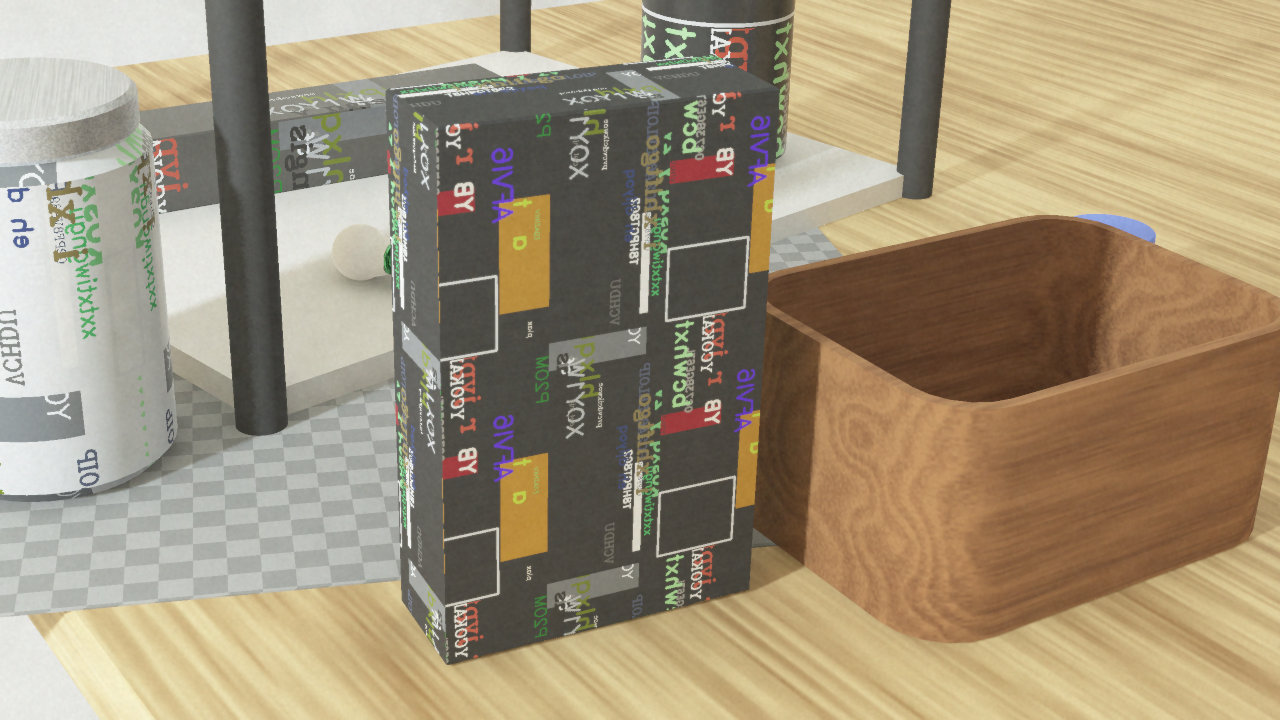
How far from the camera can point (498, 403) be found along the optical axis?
512mm

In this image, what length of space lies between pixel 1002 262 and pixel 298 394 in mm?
269

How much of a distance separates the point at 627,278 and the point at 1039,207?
46.5cm

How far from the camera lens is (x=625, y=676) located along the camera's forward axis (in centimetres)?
53.9

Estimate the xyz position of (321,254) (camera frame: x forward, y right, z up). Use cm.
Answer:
(80.7, -14.1, 4.7)

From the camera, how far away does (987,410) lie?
20.71 inches

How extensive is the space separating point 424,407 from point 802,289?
6.38 inches

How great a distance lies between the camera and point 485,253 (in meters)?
0.491

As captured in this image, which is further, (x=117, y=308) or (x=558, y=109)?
(x=117, y=308)

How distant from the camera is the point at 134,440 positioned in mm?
627

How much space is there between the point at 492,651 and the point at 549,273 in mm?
121

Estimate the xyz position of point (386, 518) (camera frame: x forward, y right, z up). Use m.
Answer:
(0.619, -0.086, -0.054)

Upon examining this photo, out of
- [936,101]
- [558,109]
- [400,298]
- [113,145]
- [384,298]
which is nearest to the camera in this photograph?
[558,109]

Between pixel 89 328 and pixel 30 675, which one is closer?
pixel 89 328

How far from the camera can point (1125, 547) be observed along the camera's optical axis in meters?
0.583

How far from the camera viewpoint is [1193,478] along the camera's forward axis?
589 millimetres

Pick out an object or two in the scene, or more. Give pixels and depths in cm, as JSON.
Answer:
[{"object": "bulb", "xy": [362, 252], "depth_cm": 76.6}]

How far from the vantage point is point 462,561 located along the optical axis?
52.7 cm
